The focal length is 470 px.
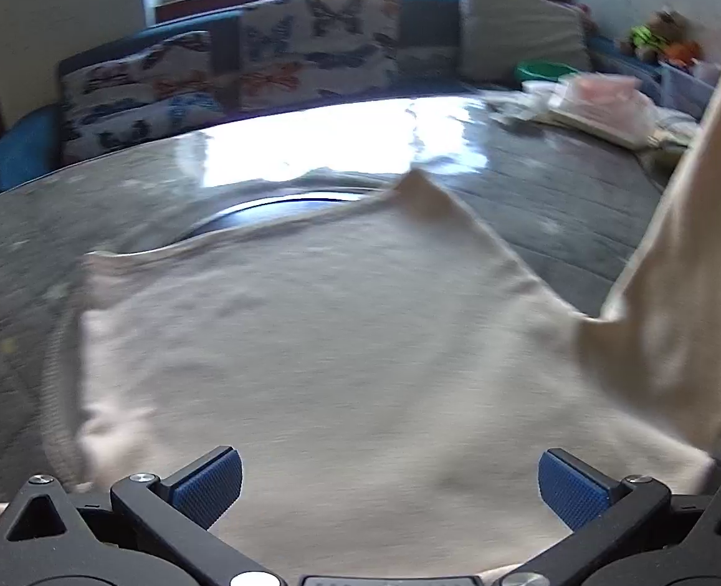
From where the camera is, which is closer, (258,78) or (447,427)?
(447,427)

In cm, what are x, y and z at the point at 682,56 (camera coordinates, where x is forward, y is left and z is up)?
(139.1, -129.7, 103.4)

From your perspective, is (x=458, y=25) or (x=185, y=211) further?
(x=458, y=25)

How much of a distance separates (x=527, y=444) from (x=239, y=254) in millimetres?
236

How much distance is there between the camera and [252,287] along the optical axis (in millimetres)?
304

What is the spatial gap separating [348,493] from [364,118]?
18.21 inches

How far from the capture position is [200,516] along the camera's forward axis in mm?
102

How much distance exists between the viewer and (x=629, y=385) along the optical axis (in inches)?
8.73

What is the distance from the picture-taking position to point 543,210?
0.36 m

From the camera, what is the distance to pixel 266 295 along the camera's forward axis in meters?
0.30

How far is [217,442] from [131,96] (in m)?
1.77

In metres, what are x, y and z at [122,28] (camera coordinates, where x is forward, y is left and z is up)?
(1.590, 1.050, 1.181)

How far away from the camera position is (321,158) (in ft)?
1.49

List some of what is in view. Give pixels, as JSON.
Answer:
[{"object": "sleeve", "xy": [700, 275]}]

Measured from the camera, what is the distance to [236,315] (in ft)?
0.93

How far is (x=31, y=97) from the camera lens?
158.6cm

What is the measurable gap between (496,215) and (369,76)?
1.58 metres

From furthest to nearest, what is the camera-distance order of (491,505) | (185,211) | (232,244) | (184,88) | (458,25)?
(458,25) → (184,88) → (185,211) → (232,244) → (491,505)
